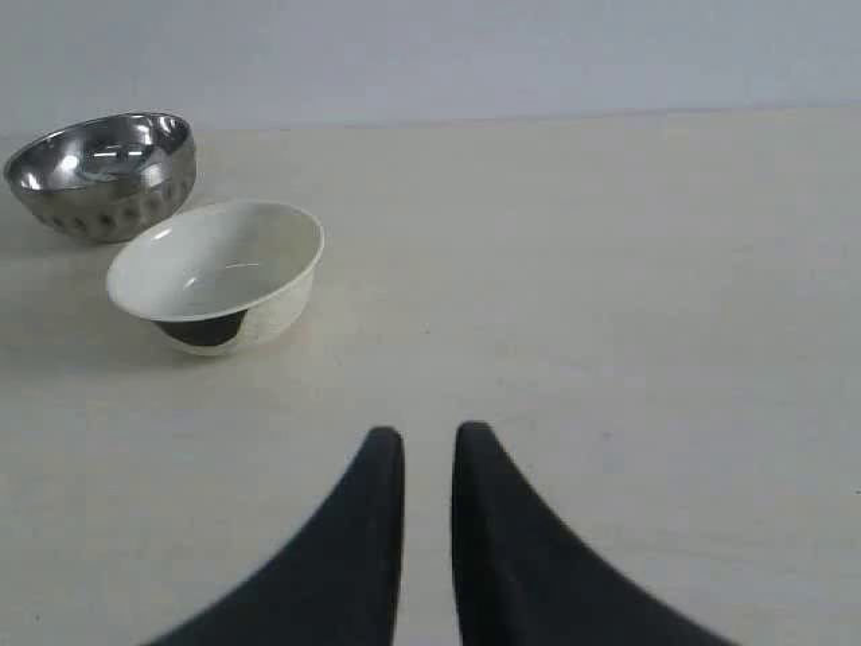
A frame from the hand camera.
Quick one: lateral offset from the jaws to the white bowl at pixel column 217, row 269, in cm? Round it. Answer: Left by 15 cm.
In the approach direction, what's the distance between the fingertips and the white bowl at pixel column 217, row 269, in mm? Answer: 347 mm.
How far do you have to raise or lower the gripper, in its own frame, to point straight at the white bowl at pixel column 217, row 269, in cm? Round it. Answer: Down by 7 cm.
